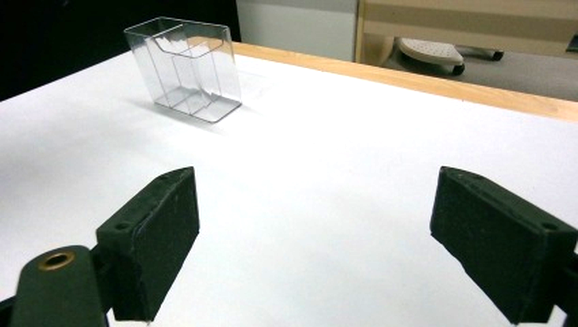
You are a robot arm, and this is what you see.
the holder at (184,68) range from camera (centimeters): 33.4
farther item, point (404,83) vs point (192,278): point (404,83)
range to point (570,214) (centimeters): 23.2
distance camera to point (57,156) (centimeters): 34.2
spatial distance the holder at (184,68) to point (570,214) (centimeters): 38.4
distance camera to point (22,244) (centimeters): 24.9
